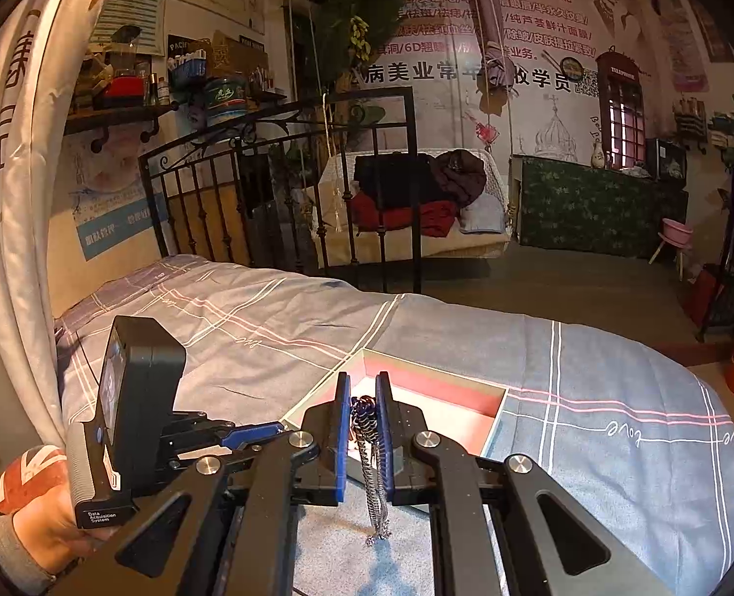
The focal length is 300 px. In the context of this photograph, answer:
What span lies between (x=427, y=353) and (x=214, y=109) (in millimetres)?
1713

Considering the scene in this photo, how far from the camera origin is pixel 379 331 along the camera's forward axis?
523mm

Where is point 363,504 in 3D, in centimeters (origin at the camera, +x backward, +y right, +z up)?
(-24.4, -0.2, -20.0)

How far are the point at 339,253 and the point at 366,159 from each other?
2.097ft

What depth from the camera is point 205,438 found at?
0.186 m

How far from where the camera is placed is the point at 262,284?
69.7 centimetres

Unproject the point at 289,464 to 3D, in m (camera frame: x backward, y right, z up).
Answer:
(-0.064, -0.019, -0.041)

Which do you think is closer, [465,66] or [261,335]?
[261,335]

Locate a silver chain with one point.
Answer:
(376, 482)

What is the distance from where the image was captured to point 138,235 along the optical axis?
45.86 inches

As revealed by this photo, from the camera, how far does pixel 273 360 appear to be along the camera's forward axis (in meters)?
0.473

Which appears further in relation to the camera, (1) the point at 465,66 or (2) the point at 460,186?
(1) the point at 465,66

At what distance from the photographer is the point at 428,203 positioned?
5.183 feet

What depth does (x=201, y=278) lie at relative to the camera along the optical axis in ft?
2.612

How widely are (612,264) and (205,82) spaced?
10.278ft

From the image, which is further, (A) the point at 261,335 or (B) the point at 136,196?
(B) the point at 136,196

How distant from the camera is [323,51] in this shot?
1.525 meters

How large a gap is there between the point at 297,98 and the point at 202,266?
2094mm
